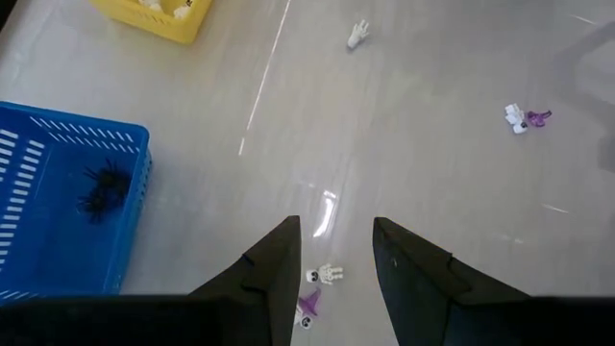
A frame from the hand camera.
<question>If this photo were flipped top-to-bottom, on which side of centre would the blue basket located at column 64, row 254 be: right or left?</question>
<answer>left</answer>
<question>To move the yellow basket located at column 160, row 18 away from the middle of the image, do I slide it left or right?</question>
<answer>left</answer>
